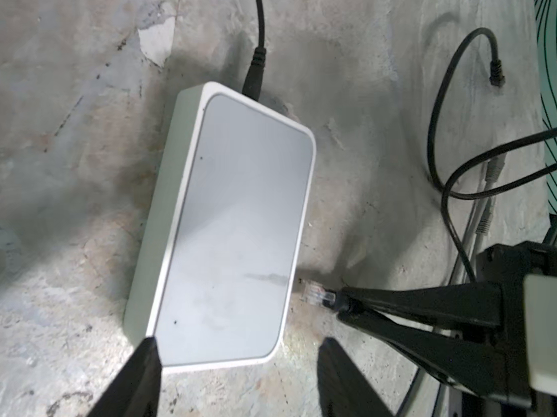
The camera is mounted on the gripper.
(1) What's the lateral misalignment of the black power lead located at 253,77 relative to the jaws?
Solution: Estimate: 0.009 meters right.
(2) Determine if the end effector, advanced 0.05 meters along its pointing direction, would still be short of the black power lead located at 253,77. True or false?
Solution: True
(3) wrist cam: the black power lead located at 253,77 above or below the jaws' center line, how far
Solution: Looks like 0.050 meters up.
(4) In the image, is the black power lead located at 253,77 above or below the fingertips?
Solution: In the image, the black power lead located at 253,77 is above the fingertips.
